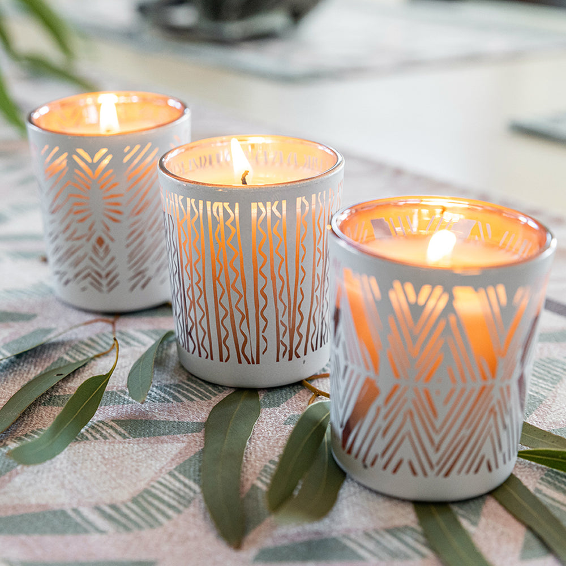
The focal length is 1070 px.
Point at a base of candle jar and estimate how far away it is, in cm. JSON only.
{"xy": [424, 485], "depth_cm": 35.1}
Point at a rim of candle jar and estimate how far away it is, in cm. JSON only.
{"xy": [436, 202], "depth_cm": 37.7}
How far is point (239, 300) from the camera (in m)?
0.403
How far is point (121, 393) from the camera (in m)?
0.423
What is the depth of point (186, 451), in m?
0.386
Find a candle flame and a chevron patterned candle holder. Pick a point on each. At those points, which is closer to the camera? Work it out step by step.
Candle flame: at (240, 164), depth ≈ 42.8 cm
Chevron patterned candle holder: at (433, 341), depth ≈ 33.4 cm
Comparison: 33.4 < 42.8
Answer: chevron patterned candle holder
